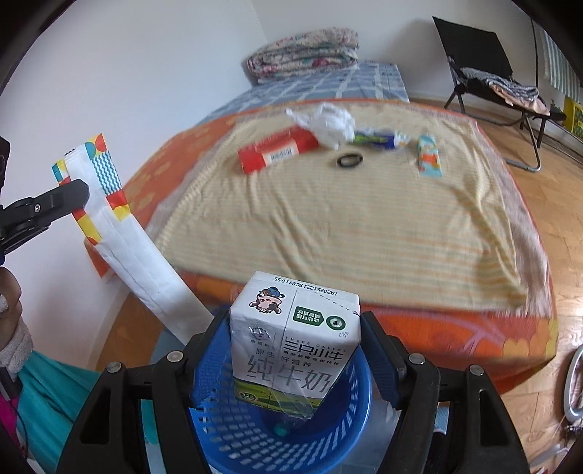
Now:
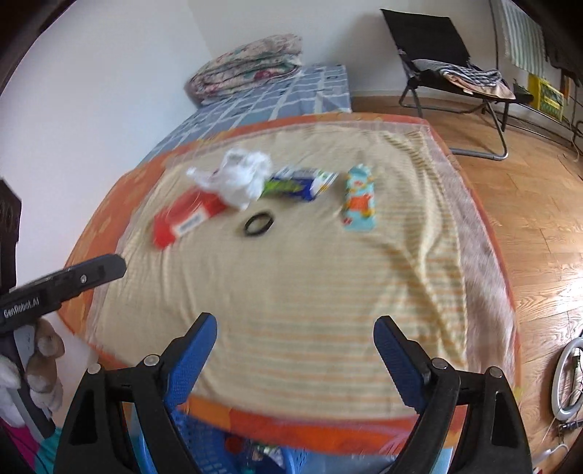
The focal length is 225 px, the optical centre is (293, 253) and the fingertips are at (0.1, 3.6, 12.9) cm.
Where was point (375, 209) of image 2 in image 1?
[441, 165]
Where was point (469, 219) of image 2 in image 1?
[509, 187]
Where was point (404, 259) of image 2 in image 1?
[466, 198]
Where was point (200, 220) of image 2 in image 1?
[292, 153]
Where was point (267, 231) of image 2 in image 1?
[357, 166]
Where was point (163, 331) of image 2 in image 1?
[250, 237]
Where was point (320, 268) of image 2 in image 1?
[405, 195]
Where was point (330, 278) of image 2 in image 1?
[413, 202]
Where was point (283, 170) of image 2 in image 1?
[364, 129]
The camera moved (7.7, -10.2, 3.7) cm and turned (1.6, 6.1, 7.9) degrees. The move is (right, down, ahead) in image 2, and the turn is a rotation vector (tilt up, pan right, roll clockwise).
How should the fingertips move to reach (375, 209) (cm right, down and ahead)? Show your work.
In image 1: (441, 165)
Lens distortion: too large to triangulate
Estimated depth: about 26.7 cm
Right of the camera: about 10.4 cm
Down from the camera: about -5.6 cm
From the fingertips = (right, down, depth) - fingertips = (10.4, -5.6, 26.7) - (0.1, 3.6, 12.9) = (10.3, -9.2, 13.8) cm
Is that point where the fingertips would close? no
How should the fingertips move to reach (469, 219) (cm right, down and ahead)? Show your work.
In image 1: (509, 187)
Lens distortion: too large to triangulate
Estimated depth: about 22.9 cm
Right of the camera: about 23.4 cm
Down from the camera: about -4.6 cm
From the fingertips = (right, down, depth) - fingertips = (23.4, -4.6, 22.9) - (0.1, 3.6, 12.9) = (23.3, -8.2, 10.0) cm
Is that point where the fingertips would close? no
